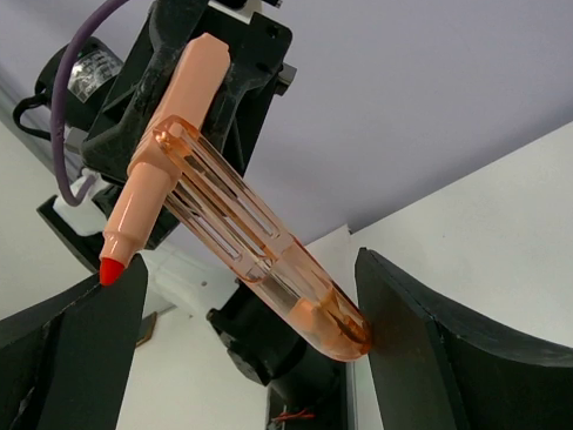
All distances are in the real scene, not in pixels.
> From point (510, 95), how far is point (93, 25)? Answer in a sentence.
Between point (510, 95) and point (93, 25), the distance is 21.0 inches.
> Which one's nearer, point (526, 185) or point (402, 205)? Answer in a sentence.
Point (526, 185) and point (402, 205) differ in depth, and the closer of them is point (526, 185).
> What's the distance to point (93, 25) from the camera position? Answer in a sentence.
The camera is separated from point (93, 25) by 10.8 inches.
